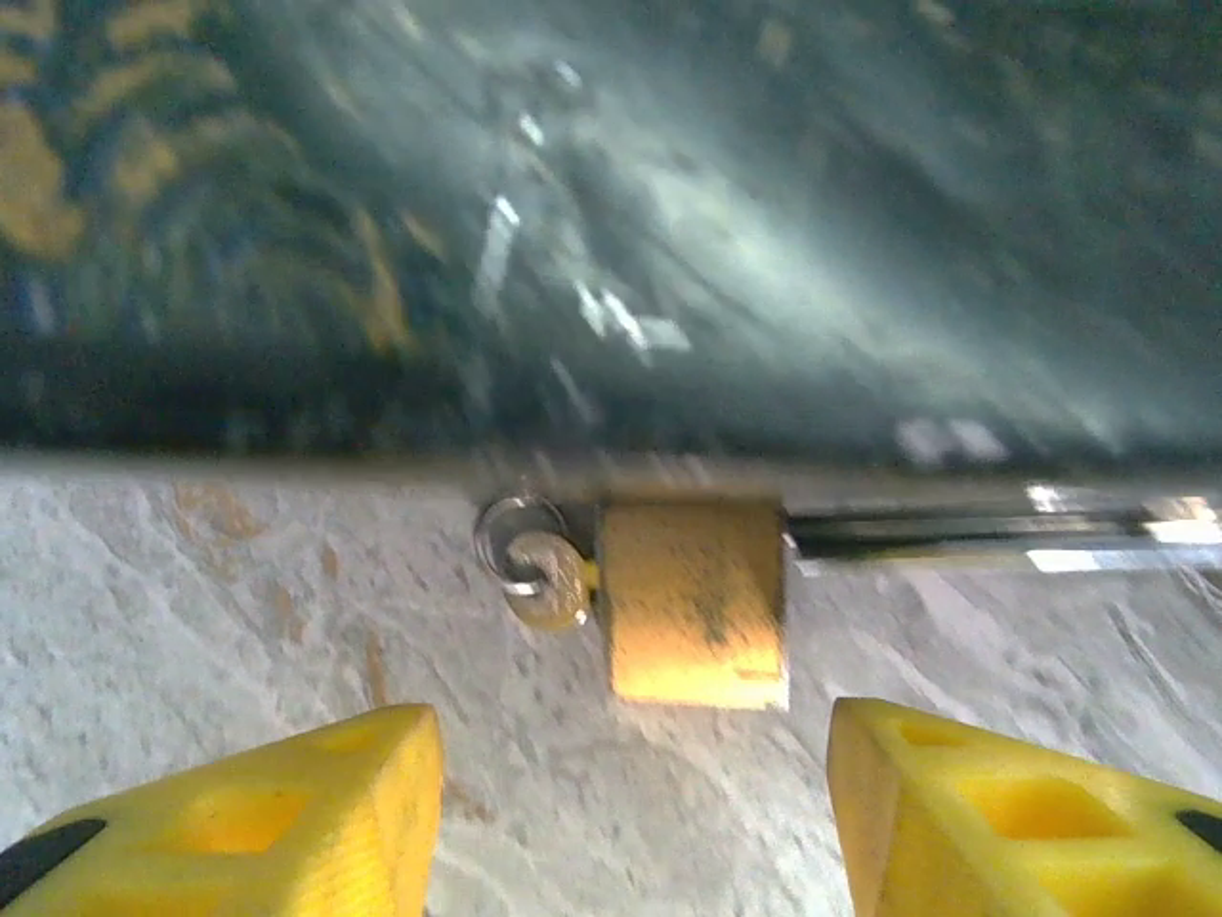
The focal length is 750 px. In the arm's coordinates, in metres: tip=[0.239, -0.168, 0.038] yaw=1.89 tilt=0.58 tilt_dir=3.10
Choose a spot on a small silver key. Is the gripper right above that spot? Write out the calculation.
Small silver key: pixel (552, 575)
Going straight down, the gripper lands at: (596, 699)
Gap right in the picture: about -0.006 m
Gap up in the picture: about 0.019 m
Picture right, in the arm's axes = (cos(yaw), sin(yaw)) = (cos(1.89), sin(1.89)) = (-0.314, 0.949)
Picture up, in the arm's axes = (-sin(yaw), cos(yaw)) = (-0.949, -0.314)
Move = gap right * picture right + gap up * picture up = -0.006 * (-0.314, 0.949) + 0.019 * (-0.949, -0.314) = (-0.016, -0.012) m
Target = tip + move = (0.239, -0.168) + (-0.016, -0.012) = (0.223, -0.180) m
Distance to move = sqrt((-0.016)^2 + (-0.012)^2) = 0.02000 m
Lined up (within 0.02 m)? 0.02000 >= 0.02, so no
